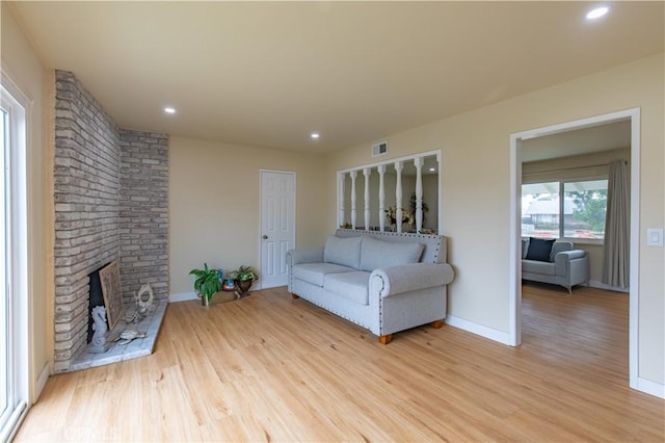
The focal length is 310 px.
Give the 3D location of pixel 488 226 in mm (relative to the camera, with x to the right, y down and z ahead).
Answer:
(1608, 48, 3211)

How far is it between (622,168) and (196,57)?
6407 mm

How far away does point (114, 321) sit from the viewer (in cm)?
333

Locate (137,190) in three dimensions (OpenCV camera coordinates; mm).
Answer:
(-2629, -414, 4215)

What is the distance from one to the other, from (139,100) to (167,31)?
1.44 m

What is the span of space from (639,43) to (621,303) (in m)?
4.01

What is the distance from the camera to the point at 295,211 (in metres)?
5.50

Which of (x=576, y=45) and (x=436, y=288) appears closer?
(x=576, y=45)

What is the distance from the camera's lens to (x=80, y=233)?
8.63 ft

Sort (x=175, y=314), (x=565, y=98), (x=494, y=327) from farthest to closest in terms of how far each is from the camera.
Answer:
(x=175, y=314)
(x=494, y=327)
(x=565, y=98)

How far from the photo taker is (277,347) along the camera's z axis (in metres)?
2.97

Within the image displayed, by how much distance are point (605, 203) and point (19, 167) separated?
7597mm

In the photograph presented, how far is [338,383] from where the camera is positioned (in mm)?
2338

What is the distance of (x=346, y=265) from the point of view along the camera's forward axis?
14.3 ft

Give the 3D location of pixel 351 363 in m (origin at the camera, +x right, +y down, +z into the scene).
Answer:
(0.16, 1.21, 2.65)

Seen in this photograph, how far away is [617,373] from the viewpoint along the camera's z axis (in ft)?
8.09

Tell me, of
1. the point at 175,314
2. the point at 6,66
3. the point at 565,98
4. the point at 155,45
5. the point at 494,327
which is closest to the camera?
the point at 6,66

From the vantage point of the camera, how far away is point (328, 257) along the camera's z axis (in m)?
4.68

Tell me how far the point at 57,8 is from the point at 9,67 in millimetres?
435

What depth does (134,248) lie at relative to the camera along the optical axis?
165 inches

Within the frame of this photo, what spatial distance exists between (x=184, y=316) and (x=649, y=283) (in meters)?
4.46

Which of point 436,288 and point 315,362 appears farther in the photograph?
point 436,288

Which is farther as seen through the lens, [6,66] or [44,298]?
[44,298]
